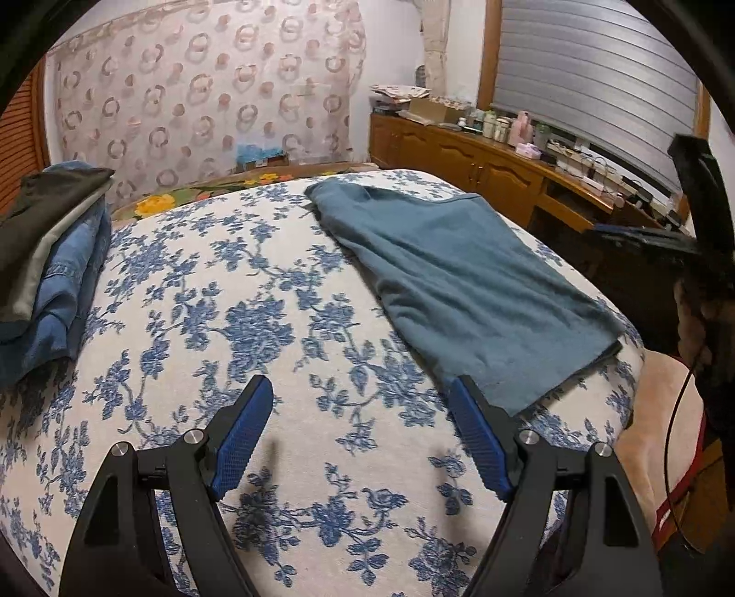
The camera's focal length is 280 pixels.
### Locate the blue-flowered white cover with one point.
(230, 330)

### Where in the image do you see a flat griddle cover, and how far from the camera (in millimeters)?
No flat griddle cover in view.

### Please verify whether the lens is less than 300 mm from pixel (383, 315). True or false?
True.

